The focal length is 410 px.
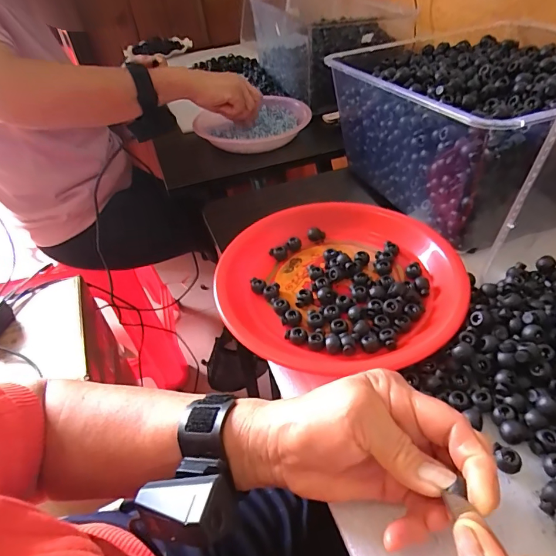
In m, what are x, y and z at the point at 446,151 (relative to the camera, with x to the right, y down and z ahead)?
(0.156, -0.117, 0.380)

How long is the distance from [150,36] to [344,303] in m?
1.049

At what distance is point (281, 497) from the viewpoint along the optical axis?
0.458 metres

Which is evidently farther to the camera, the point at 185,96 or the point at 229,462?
the point at 185,96

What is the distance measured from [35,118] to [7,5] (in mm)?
619

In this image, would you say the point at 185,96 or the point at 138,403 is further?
the point at 185,96

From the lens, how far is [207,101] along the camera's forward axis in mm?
637

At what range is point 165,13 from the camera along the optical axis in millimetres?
1030

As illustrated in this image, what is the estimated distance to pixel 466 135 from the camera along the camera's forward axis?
36.4cm

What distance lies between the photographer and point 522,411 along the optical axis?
0.951 feet

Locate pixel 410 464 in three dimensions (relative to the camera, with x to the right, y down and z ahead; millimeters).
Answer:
(72, 102, 223)

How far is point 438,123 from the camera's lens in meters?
0.388

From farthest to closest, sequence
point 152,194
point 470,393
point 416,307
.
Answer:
point 152,194
point 416,307
point 470,393

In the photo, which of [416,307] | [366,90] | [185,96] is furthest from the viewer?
[185,96]

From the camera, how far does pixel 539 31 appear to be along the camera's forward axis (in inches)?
22.57

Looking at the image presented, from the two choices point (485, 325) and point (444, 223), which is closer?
point (485, 325)

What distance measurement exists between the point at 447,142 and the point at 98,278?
82.0 cm

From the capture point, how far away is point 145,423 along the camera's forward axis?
11.81 inches

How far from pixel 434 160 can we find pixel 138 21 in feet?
3.181

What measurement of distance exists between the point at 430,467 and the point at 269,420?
0.322ft

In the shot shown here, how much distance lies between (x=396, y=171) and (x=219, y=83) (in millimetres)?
323

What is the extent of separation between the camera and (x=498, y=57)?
1.534ft

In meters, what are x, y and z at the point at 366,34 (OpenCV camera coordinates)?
(0.150, -0.410, 0.691)
